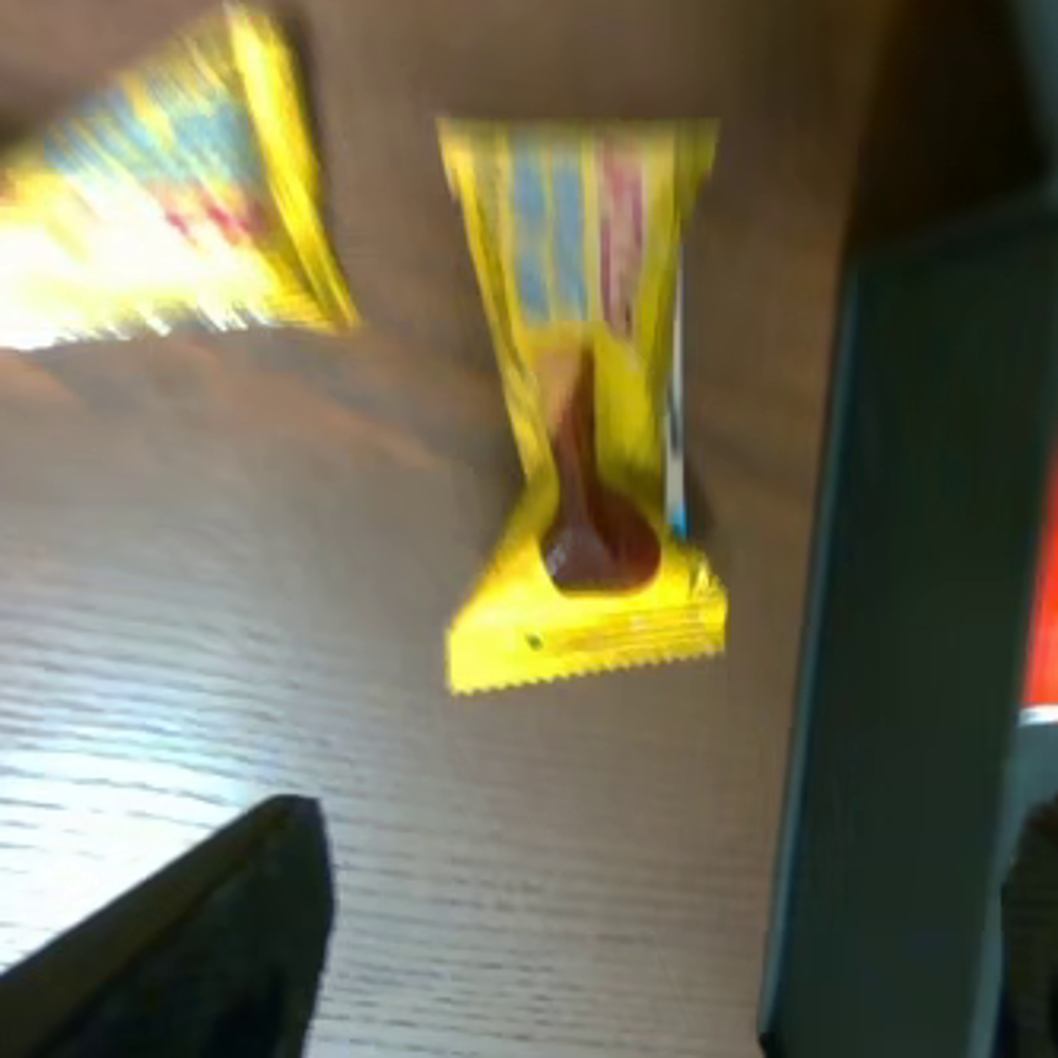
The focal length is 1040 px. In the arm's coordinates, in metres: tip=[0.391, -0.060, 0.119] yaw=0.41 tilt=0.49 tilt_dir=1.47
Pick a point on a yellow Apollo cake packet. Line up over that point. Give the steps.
Yellow Apollo cake packet: pixel (602, 595)
Spot straight below the gripper: (518, 652)
Error right in the image ~ 0.016 m
Error up in the image ~ 0.011 m
Image right, in the arm's axes = (cos(yaw), sin(yaw)) = (cos(0.41), sin(0.41)) = (0.917, 0.399)
Image up, in the arm's axes = (-sin(yaw), cos(yaw)) = (-0.399, 0.917)
Move = error right * image right + error up * image up = 0.016 * (0.917, 0.399) + 0.011 * (-0.399, 0.917) = (0.010, 0.016) m
Target = tip + move = (0.391, -0.060) + (0.010, 0.016) = (0.401, -0.044) m
Length of the move = sqrt(0.010**2 + 0.016**2) = 0.019 m
Lined up already (within 0.02 m)? 0.019 < 0.02, so yes
